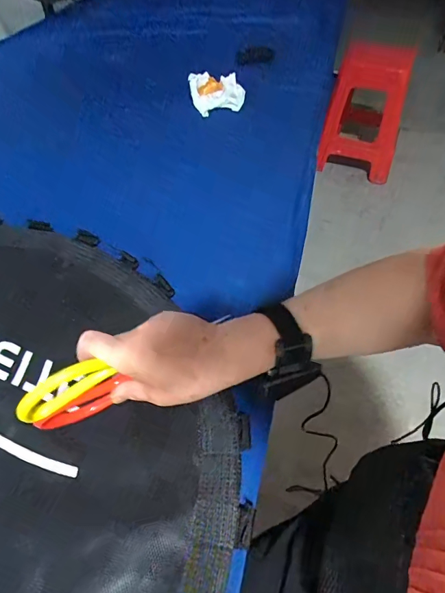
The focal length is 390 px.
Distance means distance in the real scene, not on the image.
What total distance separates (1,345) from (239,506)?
0.333 meters

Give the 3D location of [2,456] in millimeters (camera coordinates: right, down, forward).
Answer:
(-216, 158, 386)

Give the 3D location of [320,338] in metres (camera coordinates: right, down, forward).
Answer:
(0.091, 0.039, 0.361)

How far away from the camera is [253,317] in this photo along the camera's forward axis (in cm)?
36.5

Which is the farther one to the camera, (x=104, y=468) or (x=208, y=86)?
(x=208, y=86)

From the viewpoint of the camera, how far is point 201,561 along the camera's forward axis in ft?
1.062

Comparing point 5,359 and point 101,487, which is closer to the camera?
point 101,487

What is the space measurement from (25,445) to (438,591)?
0.364 m

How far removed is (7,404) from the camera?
1.382 feet

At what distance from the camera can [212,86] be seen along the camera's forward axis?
903mm

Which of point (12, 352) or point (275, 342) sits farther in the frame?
point (12, 352)

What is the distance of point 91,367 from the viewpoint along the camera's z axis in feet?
1.126

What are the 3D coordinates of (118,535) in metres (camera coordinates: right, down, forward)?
(-0.092, 0.213, 0.345)

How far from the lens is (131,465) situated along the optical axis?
0.376 m

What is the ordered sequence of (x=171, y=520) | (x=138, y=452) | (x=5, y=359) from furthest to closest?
(x=5, y=359) → (x=138, y=452) → (x=171, y=520)

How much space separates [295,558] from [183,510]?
18.4cm

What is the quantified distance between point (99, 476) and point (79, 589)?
0.288ft

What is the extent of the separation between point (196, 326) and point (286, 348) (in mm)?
85

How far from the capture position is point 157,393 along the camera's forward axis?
14.03 inches

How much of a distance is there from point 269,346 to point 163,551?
0.198 meters

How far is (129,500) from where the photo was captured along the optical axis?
36.1 cm

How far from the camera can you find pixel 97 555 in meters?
0.338

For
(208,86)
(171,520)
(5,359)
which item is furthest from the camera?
(208,86)
